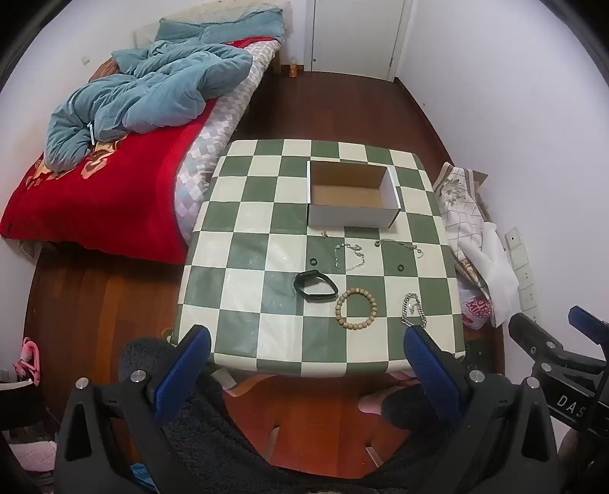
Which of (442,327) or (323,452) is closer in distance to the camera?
(442,327)

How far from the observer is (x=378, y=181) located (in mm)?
510

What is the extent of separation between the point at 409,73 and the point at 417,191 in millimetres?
1954

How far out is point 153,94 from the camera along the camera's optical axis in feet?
1.524

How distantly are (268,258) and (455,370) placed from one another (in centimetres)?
39.9

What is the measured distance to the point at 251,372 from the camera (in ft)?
1.208

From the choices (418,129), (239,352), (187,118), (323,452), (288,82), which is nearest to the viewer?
(239,352)

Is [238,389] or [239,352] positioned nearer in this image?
[239,352]

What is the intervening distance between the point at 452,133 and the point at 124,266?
1999 mm

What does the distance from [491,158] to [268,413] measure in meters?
1.484

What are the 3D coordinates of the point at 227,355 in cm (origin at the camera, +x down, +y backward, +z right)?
(16.8, -36.1, -13.7)

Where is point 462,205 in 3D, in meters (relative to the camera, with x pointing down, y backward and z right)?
(-0.225, -0.824, 0.668)

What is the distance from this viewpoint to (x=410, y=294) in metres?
0.421

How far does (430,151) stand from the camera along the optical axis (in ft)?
4.367

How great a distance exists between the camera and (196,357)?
0.295ft

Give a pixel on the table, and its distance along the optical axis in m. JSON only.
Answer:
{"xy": [236, 236], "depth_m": 0.461}

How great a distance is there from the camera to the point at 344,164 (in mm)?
469

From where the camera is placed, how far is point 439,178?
0.852 meters
